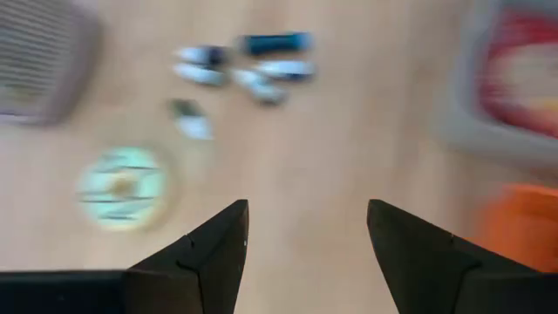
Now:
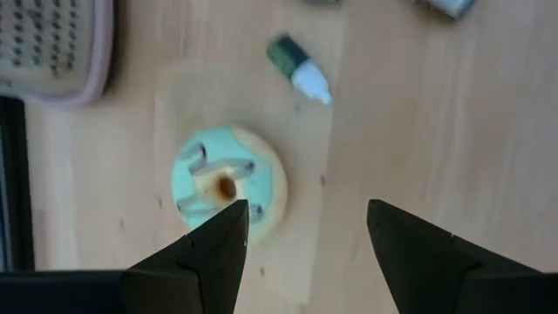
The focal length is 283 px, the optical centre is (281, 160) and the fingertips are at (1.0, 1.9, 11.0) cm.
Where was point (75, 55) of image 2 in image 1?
[42, 89]
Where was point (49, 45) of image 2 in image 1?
[24, 80]
